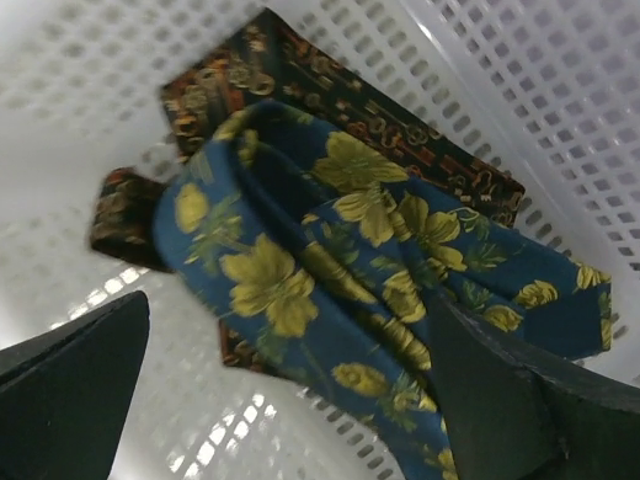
farthest of the surface at (260, 26) and the surface at (179, 384): The surface at (179, 384)
relative depth the surface at (186, 127) wrt the surface at (479, 345): 0.125 m
dist the basket at (515, 53) to the surface at (260, 26): 0.123 m
distance camera to the basket at (515, 53): 0.234 m
dist the surface at (398, 427) to the surface at (479, 345): 0.124 m
the surface at (184, 51) z distance from camera: 0.233 m
